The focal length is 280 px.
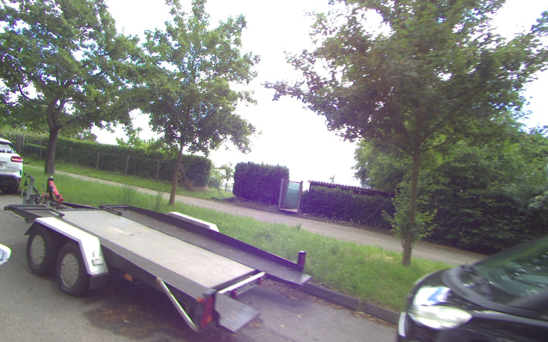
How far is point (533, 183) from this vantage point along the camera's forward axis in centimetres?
1066

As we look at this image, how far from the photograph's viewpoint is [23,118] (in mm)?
12115

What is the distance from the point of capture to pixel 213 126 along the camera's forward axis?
346 inches

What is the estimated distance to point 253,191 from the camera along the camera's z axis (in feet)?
54.9

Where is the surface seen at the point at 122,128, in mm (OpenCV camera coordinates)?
(-7907, -2517, 14537)

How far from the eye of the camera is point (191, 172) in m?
19.7

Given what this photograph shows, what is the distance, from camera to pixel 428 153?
6.26 metres

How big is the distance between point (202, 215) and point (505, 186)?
37.4ft

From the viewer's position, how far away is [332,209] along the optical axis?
15.1 meters

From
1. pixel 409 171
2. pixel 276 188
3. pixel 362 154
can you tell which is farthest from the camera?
pixel 362 154

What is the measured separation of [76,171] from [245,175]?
48.3 ft

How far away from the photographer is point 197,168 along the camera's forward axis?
1948 cm

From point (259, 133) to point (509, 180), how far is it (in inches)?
439

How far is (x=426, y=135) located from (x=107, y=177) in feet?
70.8

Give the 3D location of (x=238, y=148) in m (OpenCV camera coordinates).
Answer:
(-1.37, -1.07, 10.47)

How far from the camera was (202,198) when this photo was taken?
17.3 m

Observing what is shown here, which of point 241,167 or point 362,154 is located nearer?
point 241,167

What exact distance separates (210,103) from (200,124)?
5.08ft

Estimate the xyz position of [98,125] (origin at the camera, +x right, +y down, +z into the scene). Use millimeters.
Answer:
(-9307, -2714, 14826)

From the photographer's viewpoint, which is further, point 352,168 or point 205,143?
point 352,168

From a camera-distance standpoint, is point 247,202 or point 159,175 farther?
point 159,175

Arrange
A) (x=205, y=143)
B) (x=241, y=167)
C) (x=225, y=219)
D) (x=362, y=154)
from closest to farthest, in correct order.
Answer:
(x=225, y=219), (x=205, y=143), (x=241, y=167), (x=362, y=154)

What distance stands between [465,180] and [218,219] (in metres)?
10.4
